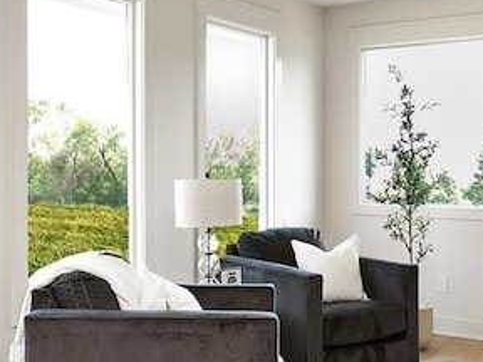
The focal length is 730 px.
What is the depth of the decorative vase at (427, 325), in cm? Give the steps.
Opposite edges: (426, 306), (426, 349)
Physical size ≈ 29.0 cm
Size in pixels = 349 - 306 = 43 px
Depth = focal length * physical size / size in pixels = 730 * 29.0 / 43 = 492.3 cm
